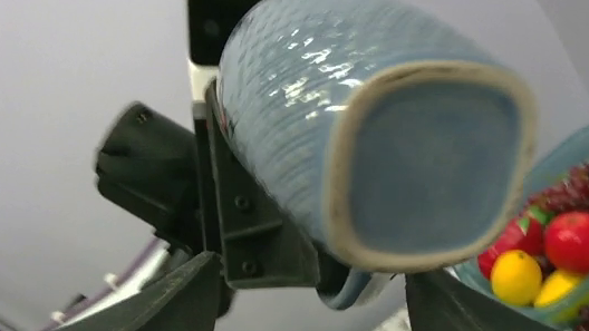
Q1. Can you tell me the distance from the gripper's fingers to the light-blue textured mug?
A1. 81 mm

